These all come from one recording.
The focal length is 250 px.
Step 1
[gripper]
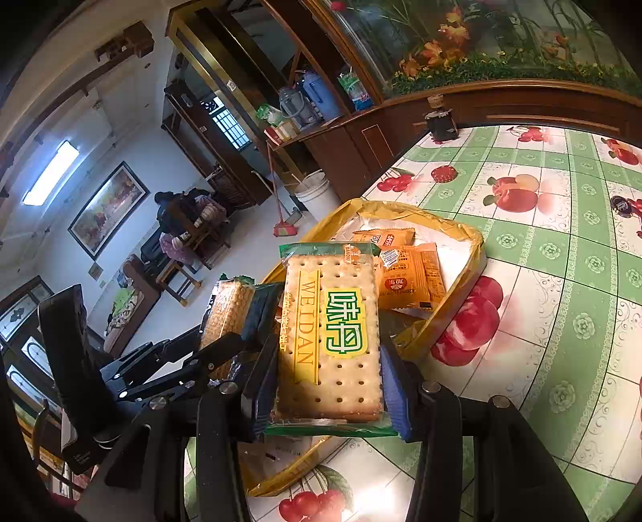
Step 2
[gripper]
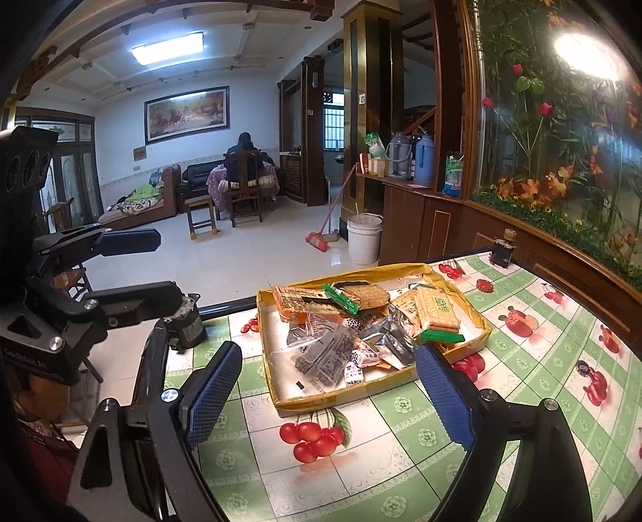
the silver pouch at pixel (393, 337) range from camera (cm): 26
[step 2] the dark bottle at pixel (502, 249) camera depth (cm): 50
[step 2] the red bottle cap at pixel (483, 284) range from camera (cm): 42
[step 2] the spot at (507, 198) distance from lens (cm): 103
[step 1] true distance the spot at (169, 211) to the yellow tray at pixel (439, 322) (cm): 307
